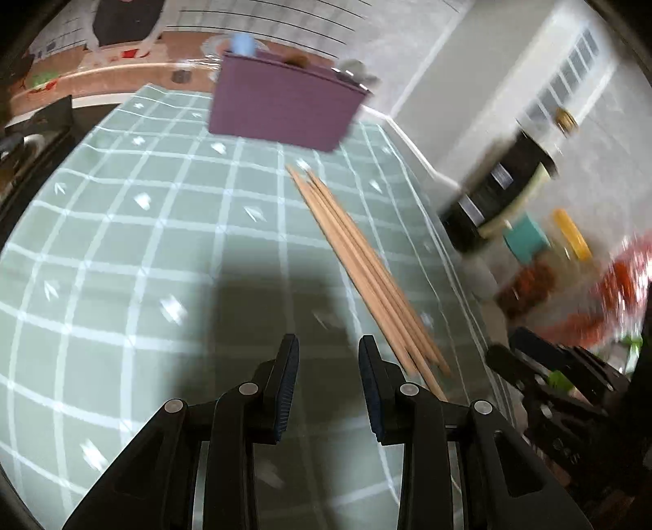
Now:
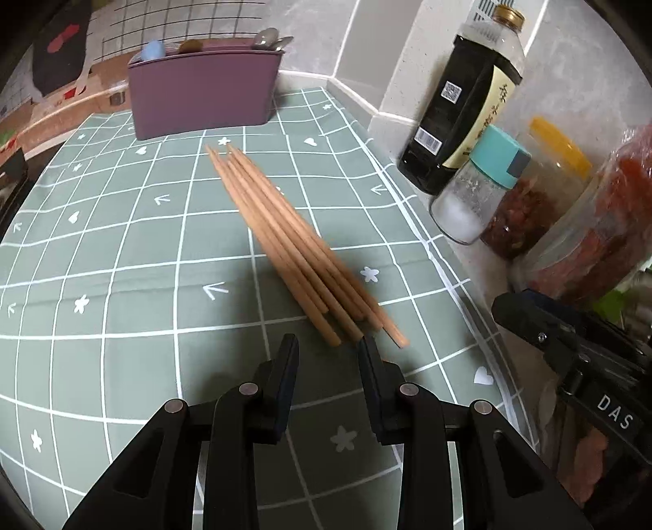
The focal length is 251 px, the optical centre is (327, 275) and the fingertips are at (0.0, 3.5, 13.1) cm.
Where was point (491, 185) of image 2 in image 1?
[512, 259]
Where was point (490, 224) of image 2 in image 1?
[503, 289]
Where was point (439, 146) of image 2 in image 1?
[479, 218]
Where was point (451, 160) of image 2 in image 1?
[486, 231]
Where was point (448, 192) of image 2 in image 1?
[477, 257]
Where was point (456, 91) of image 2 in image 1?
[507, 179]
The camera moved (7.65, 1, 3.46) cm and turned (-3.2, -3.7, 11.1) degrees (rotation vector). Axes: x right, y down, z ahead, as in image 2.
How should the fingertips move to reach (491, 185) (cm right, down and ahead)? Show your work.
Same point in image 1: (512, 259)
Lens distortion: too large to triangulate
Estimated depth ≈ 17.6 cm
Right of the camera ≈ 14.5 cm
Down from the camera ≈ -7.9 cm
Offset = (right, down, depth) − fingertips = (14.5, -7.9, 17.6) − (0.0, 3.5, 13.1) = (14.5, -11.4, 4.5) cm
Would the fingertips close on that exact spot? no
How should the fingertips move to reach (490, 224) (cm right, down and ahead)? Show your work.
Same point in image 1: (503, 289)
Lens distortion: too large to triangulate
Estimated depth ≈ 23.3 cm
Right of the camera ≈ 18.1 cm
Down from the camera ≈ -5.7 cm
Offset = (right, down, depth) − fingertips = (18.1, -5.7, 23.3) − (0.0, 3.5, 13.1) = (18.1, -9.2, 10.2) cm
Would the fingertips close on that exact spot? no
